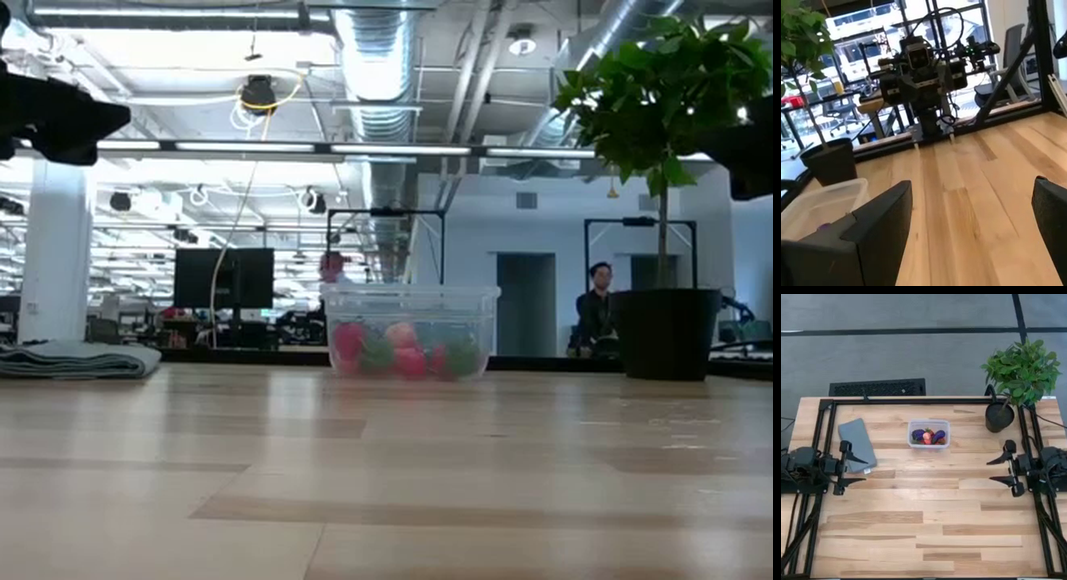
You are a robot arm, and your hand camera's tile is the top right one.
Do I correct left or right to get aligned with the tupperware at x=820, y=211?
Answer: Going by the photo, left.
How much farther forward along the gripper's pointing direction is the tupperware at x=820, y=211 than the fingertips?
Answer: 26.0cm ahead.
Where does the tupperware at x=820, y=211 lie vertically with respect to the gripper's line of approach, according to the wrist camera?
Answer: 18.8cm down relative to the gripper axis.
